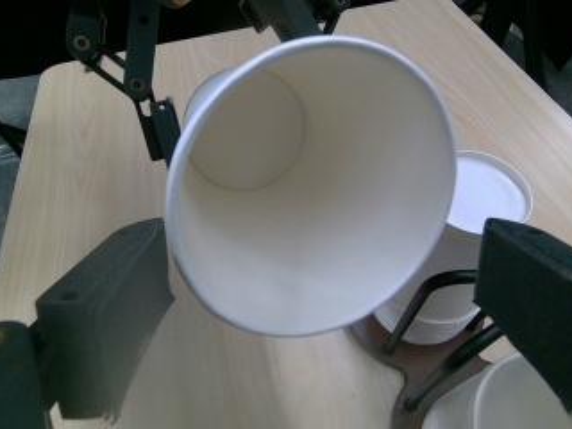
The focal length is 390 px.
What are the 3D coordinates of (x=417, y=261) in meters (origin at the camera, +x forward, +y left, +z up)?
(0.114, -0.039, -0.014)

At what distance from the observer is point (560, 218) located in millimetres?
349

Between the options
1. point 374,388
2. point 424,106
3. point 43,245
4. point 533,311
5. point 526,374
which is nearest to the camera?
point 533,311

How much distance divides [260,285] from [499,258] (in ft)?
0.215

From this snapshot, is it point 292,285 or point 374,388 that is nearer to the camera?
point 292,285

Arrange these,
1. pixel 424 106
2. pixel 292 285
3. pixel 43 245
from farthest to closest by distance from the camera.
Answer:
1. pixel 43 245
2. pixel 292 285
3. pixel 424 106

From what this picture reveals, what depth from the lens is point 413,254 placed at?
0.376 feet

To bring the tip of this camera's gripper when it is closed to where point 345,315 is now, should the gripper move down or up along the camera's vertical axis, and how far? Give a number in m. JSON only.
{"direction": "down", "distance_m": 0.023}

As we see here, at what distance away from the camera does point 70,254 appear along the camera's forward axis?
35.7 centimetres

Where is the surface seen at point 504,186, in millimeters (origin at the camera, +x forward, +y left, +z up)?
(198, -113, 14)

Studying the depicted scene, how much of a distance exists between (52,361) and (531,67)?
163.7cm

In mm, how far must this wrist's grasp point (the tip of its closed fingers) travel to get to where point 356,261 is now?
20

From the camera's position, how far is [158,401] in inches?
11.03

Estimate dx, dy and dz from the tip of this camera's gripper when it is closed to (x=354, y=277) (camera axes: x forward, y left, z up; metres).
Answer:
(0.008, -0.012, -0.013)

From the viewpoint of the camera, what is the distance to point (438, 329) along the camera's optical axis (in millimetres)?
250

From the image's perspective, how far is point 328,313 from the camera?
0.113 metres

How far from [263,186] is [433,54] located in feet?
1.426

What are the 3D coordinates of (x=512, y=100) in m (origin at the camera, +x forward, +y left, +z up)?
(0.443, -0.260, 0.131)

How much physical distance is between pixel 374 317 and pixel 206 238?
20.5cm

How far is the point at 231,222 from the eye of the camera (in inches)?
5.74

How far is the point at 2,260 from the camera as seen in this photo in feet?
1.175

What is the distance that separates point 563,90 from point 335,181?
167.1 centimetres

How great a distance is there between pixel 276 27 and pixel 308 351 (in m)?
0.225

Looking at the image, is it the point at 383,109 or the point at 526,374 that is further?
the point at 526,374

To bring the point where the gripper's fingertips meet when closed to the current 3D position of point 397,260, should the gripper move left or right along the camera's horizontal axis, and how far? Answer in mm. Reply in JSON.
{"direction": "right", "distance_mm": 25}

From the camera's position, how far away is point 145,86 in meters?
0.146

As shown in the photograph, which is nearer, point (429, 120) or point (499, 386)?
point (429, 120)
